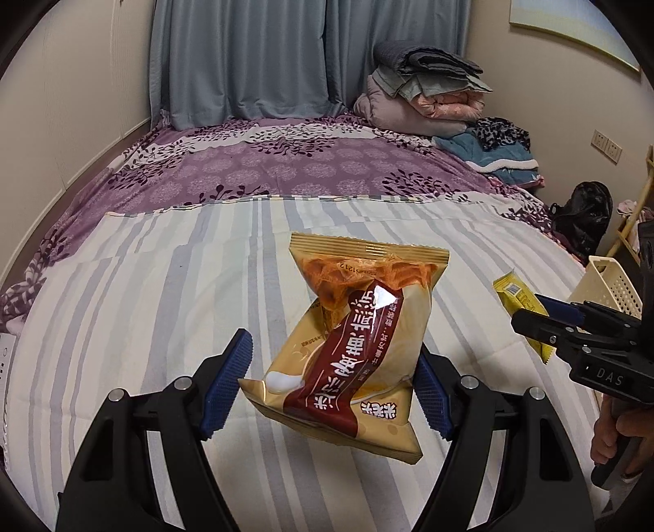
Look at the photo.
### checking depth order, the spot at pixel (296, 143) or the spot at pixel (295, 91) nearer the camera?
The spot at pixel (296, 143).

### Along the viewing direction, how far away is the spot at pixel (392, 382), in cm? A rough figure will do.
8cm.

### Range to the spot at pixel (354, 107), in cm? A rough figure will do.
126cm.

